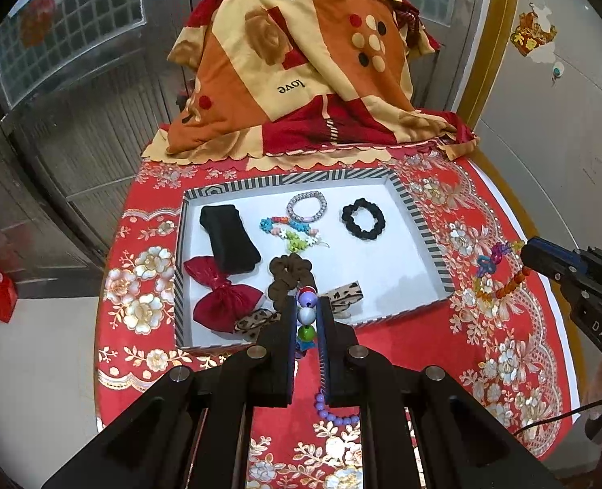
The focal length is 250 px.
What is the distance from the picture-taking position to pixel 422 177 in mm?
429

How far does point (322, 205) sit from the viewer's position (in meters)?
0.364

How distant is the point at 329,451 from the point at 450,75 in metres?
0.987

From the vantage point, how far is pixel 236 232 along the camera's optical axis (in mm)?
302

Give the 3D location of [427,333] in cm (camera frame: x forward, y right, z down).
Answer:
(27.0, 15.8, 11.2)

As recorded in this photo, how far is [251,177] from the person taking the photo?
0.408 meters

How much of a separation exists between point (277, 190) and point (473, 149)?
0.473m

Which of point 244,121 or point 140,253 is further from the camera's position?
point 244,121

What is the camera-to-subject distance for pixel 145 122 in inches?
23.09

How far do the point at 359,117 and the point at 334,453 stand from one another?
22.54 inches

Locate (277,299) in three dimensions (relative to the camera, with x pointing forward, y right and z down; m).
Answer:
(0.271, -0.026, 0.061)

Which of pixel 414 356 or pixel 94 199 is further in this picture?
pixel 94 199

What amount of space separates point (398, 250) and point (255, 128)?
0.333 m

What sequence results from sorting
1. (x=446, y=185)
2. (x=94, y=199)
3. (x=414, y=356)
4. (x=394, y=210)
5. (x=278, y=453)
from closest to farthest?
(x=278, y=453), (x=414, y=356), (x=394, y=210), (x=446, y=185), (x=94, y=199)

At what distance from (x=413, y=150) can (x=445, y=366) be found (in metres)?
0.424

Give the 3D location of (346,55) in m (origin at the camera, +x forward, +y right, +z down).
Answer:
(0.424, 0.098, -0.414)

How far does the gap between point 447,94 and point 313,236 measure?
77.0 centimetres

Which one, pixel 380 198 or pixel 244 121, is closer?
pixel 380 198

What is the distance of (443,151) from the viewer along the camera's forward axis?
1.563ft

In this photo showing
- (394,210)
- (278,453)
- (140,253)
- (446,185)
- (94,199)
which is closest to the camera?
(278,453)

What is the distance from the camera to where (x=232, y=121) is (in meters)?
0.433

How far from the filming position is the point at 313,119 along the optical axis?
0.464 m

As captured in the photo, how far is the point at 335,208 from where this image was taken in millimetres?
370
